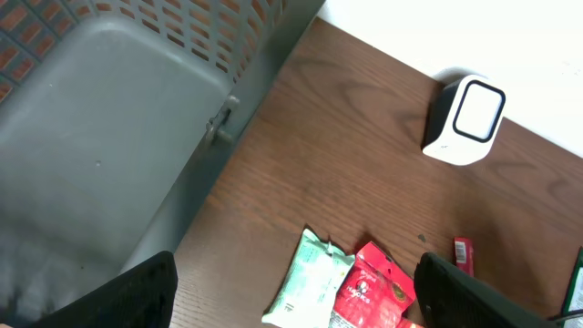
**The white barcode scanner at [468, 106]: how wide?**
10.4 centimetres

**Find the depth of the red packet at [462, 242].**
48.2 centimetres

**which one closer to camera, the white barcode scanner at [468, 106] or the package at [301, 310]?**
the package

